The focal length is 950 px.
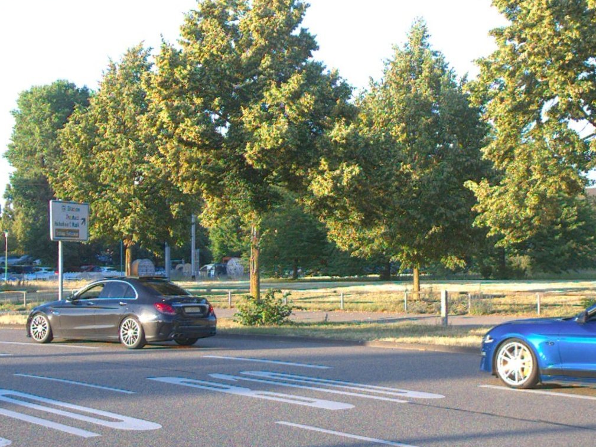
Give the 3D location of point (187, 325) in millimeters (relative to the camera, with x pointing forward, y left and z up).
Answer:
(18837, 2197, -1926)

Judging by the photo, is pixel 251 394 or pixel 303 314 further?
pixel 303 314

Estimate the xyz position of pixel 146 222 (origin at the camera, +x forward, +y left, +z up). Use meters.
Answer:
(37.33, 5.93, 0.02)

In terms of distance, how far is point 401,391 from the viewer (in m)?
12.2

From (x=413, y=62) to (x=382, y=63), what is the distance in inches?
41.8

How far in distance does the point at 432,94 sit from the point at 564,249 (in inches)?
1088

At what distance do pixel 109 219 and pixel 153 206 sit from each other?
6.07 ft

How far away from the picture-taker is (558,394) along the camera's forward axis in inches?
474

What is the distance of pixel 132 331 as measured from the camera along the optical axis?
19498 millimetres

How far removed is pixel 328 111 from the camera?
86.0 feet

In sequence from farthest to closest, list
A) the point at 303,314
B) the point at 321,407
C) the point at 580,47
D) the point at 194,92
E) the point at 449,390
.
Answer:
1. the point at 303,314
2. the point at 194,92
3. the point at 580,47
4. the point at 449,390
5. the point at 321,407

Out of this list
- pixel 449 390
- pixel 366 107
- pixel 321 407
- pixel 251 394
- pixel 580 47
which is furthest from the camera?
pixel 366 107

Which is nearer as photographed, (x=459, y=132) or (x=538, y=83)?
(x=538, y=83)

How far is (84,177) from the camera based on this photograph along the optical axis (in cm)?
3926

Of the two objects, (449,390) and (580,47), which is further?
(580,47)

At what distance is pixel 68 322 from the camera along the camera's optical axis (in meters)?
20.8

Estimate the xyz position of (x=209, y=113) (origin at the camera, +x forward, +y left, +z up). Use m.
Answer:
(25.76, 2.39, 2.81)

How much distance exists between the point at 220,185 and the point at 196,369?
1302cm

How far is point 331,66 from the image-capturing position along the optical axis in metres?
26.0

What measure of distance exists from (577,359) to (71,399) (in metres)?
6.45

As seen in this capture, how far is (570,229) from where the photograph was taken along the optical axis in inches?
2342

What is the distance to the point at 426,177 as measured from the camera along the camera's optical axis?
97.7ft

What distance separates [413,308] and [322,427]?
2113 centimetres
